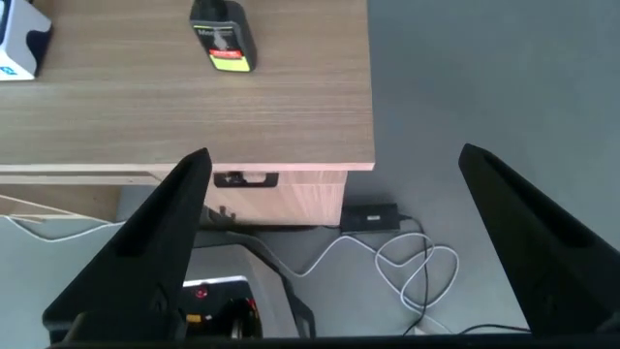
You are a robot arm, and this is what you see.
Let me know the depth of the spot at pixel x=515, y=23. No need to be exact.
About 1.38 m.
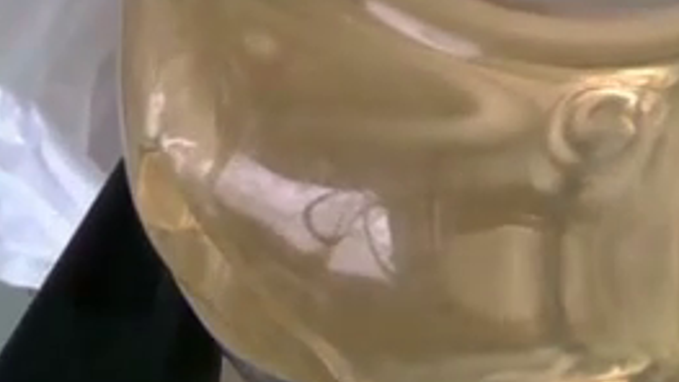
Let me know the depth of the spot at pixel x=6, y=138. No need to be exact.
About 0.32 m.
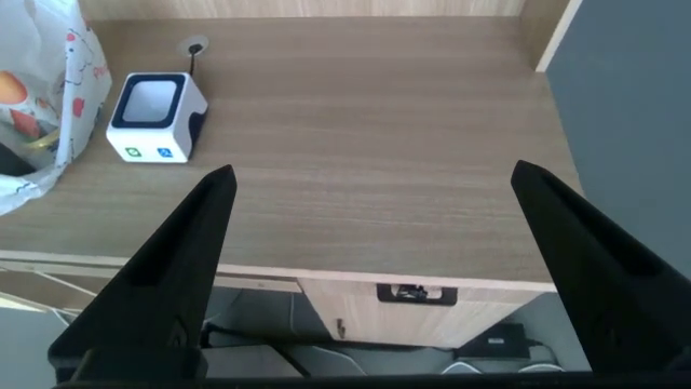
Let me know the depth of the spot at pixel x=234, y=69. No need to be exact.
About 0.59 m.
